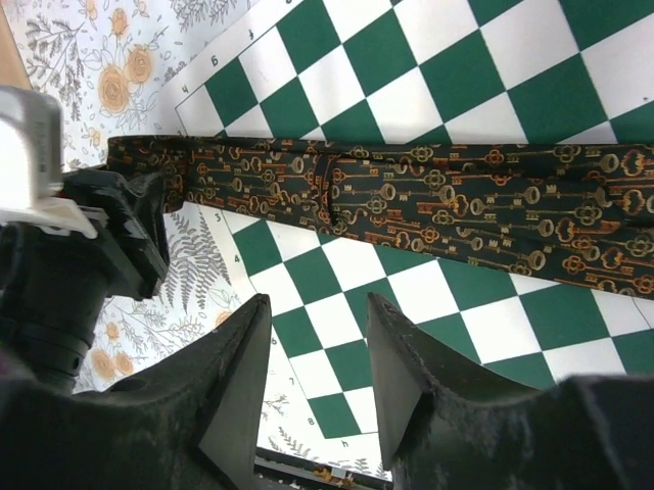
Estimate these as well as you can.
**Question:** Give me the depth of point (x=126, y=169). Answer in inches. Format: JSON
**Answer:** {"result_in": 12.0}

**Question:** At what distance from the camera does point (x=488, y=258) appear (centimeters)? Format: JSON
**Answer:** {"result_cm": 25.9}

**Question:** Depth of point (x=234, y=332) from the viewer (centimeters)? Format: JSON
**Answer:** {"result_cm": 10.4}

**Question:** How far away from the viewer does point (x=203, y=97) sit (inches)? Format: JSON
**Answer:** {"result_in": 13.3}

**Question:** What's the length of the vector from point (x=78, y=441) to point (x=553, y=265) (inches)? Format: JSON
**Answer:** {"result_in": 9.9}

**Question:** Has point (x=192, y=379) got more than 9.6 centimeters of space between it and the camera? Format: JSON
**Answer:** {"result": false}

